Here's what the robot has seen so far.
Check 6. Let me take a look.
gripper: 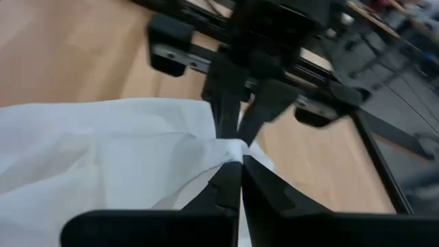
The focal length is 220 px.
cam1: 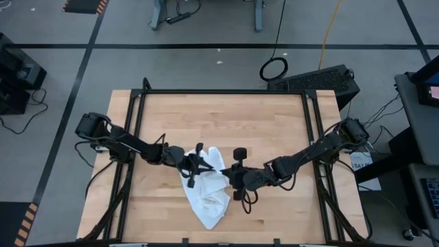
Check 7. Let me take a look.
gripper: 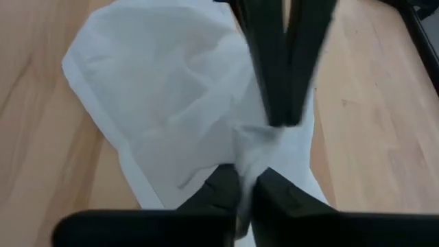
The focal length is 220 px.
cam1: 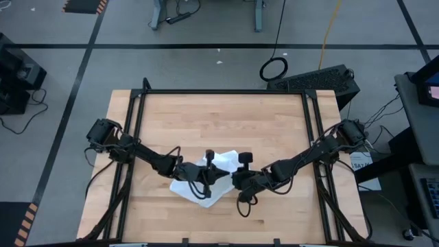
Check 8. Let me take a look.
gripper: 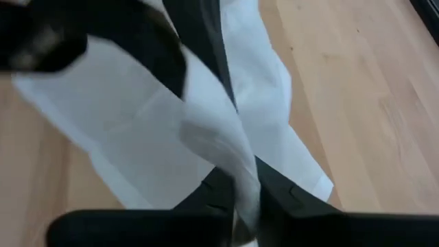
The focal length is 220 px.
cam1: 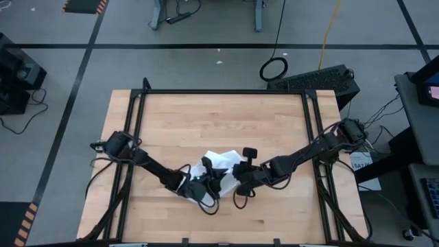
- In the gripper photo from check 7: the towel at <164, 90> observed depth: 0.2 m
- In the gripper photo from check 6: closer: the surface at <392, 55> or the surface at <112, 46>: The surface at <112, 46>
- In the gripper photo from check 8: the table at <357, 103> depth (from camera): 0.3 m
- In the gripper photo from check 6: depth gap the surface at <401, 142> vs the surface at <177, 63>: 2.6 m
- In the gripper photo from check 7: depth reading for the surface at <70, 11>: 0.2 m
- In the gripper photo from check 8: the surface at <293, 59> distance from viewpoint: 0.3 m
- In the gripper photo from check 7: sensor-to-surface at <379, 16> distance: 0.5 m
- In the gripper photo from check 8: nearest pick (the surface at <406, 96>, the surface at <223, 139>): The surface at <223, 139>
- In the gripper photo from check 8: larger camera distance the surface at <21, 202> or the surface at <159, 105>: The surface at <159, 105>
